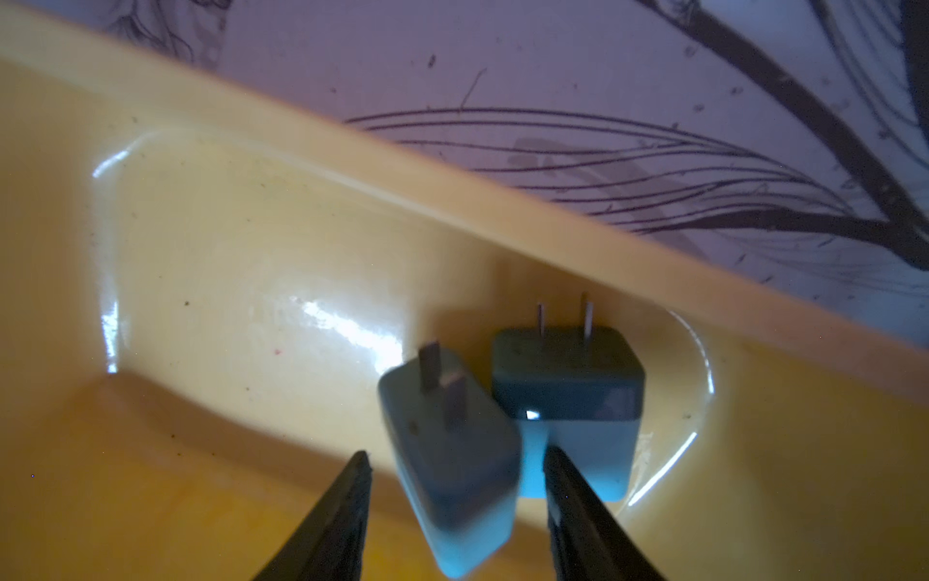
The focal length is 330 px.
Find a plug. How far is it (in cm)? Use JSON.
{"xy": [569, 374], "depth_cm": 8.9}
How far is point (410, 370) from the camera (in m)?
0.100
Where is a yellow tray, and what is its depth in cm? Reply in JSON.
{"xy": [236, 255], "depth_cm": 11.3}
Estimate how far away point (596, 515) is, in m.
0.069
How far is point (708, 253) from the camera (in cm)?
9.9
